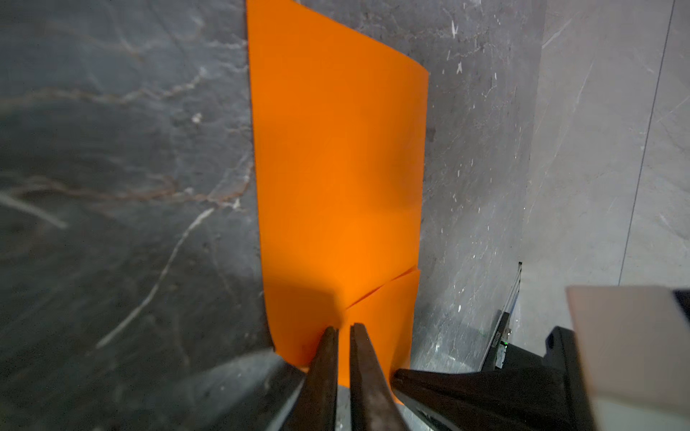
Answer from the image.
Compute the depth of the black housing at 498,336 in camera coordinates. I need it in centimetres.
41.7
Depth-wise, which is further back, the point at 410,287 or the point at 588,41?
point at 588,41
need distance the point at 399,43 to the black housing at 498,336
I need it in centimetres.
48.1
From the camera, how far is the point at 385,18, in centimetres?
10.4
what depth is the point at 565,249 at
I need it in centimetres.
58.5
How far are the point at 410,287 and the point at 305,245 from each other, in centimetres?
8.7
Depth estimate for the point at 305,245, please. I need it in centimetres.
8.3
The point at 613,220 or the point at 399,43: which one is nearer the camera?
point at 399,43
